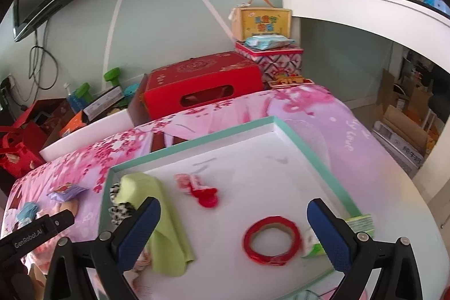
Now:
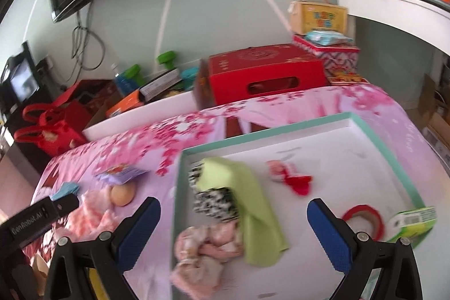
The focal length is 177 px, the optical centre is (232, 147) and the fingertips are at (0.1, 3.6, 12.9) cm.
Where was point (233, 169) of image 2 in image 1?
[139, 184]
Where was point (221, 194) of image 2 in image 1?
[125, 208]
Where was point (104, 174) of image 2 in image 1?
[53, 193]
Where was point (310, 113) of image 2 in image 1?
[235, 121]
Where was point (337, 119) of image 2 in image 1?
[259, 125]
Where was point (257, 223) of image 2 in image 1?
[160, 236]
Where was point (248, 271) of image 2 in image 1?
[159, 279]
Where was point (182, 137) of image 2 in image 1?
[115, 155]
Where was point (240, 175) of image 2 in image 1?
[146, 190]
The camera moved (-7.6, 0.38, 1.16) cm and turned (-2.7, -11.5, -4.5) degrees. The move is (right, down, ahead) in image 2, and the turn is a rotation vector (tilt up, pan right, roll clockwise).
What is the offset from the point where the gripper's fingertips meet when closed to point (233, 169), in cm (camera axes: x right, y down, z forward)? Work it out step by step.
In image 1: (139, 184)
Lens distortion: too large to triangulate
Depth ≈ 20.0 cm
Right of the camera = (x − centre x) × depth ÷ focal length = (233 − 232) × 20.0 ÷ 177 = 0.1 cm
Down from the camera = (y − centre y) × depth ÷ focal length = (169 − 147) × 20.0 ÷ 177 = 2.5 cm
Offset = (right, down, depth) − fingertips = (0.1, 2.5, 20.0) − (0.1, 3.6, 12.9) = (0.0, -1.1, 7.1) cm
Between the fingers? no
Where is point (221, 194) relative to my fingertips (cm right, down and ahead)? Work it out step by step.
In image 1: (125, 208)
Lens distortion: too large to triangulate
Depth ≈ 17.2 cm
Right of the camera ≈ -1.1 cm
Down from the camera ≈ 4.8 cm
Offset = (right, down, depth) − fingertips = (-1.1, 4.8, 17.2) − (0.1, 3.6, 12.9) = (-1.2, 1.2, 4.3) cm
Between the fingers? no
